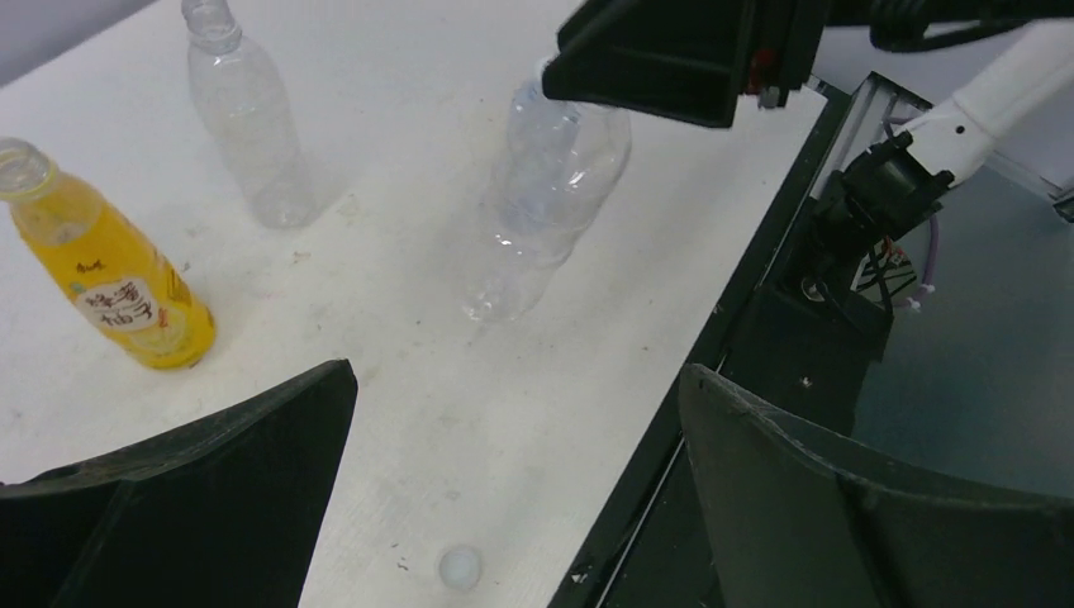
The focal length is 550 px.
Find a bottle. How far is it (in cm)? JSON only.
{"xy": [117, 279], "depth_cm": 33.4}
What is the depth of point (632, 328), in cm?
52.9
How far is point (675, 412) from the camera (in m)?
0.500
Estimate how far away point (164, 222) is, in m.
0.500
